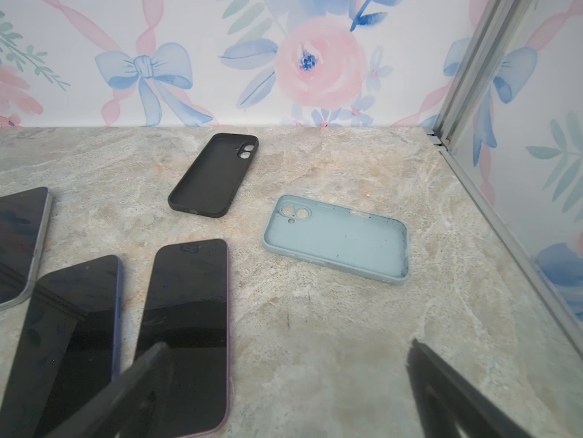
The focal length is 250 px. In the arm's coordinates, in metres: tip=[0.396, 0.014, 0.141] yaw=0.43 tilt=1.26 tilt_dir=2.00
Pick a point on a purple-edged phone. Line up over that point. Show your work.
Purple-edged phone: at (187, 320)
Going straight down, the gripper lands at: (286, 416)
Error right in the image ≈ -0.082 m
Error up in the image ≈ 0.059 m
Image right, in the arm's axes = (cos(yaw), sin(yaw)) = (cos(0.43), sin(0.43)) = (0.909, 0.417)
Image up, in the arm's axes = (-sin(yaw), cos(yaw)) = (-0.417, 0.909)
Move = error right × image right + error up × image up = -0.082 × (0.909, 0.417) + 0.059 × (-0.417, 0.909) = (-0.099, 0.019) m
Target = tip + move = (0.396, 0.014) + (-0.099, 0.019) = (0.297, 0.033) m
Distance to move = √((-0.099)² + 0.019²) = 0.101 m
Lined up before moving (within 0.02 m)? 0.101 ≥ 0.02, so no
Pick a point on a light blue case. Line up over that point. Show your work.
Light blue case: at (338, 239)
Going straight down, the gripper lands at: (286, 416)
Error right in the image ≈ 0.053 m
Error up in the image ≈ 0.140 m
Image right, in the arm's axes = (cos(yaw), sin(yaw)) = (cos(0.43), sin(0.43)) = (0.909, 0.417)
Image up, in the arm's axes = (-sin(yaw), cos(yaw)) = (-0.417, 0.909)
Move = error right × image right + error up × image up = 0.053 × (0.909, 0.417) + 0.140 × (-0.417, 0.909) = (-0.010, 0.149) m
Target = tip + move = (0.396, 0.014) + (-0.010, 0.149) = (0.386, 0.163) m
Distance to move = √((-0.010)² + 0.149²) = 0.149 m
Lined up before moving (within 0.02 m)? 0.149 ≥ 0.02, so no
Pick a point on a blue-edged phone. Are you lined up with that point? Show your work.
Blue-edged phone: at (67, 339)
Going straight down, the gripper lands at: (286, 416)
Error right in the image ≈ -0.173 m
Error up in the image ≈ 0.044 m
Image right, in the arm's axes = (cos(yaw), sin(yaw)) = (cos(0.43), sin(0.43)) = (0.909, 0.417)
Image up, in the arm's axes = (-sin(yaw), cos(yaw)) = (-0.417, 0.909)
Move = error right × image right + error up × image up = -0.173 × (0.909, 0.417) + 0.044 × (-0.417, 0.909) = (-0.176, -0.032) m
Target = tip + move = (0.396, 0.014) + (-0.176, -0.032) = (0.220, -0.018) m
Distance to move = √((-0.176)² + (-0.032)²) = 0.179 m
Lined up (within 0.02 m)? 0.179 ≥ 0.02, so no
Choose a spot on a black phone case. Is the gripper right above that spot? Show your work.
Black phone case: at (214, 174)
Going straight down, the gripper lands at: (286, 416)
Error right in the image ≈ -0.097 m
Error up in the image ≈ 0.238 m
Image right, in the arm's axes = (cos(yaw), sin(yaw)) = (cos(0.43), sin(0.43)) = (0.909, 0.417)
Image up, in the arm's axes = (-sin(yaw), cos(yaw)) = (-0.417, 0.909)
Move = error right × image right + error up × image up = -0.097 × (0.909, 0.417) + 0.238 × (-0.417, 0.909) = (-0.187, 0.176) m
Target = tip + move = (0.396, 0.014) + (-0.187, 0.176) = (0.209, 0.190) m
Distance to move = √((-0.187)² + 0.176²) = 0.257 m
Lined up (within 0.02 m)? 0.257 ≥ 0.02, so no
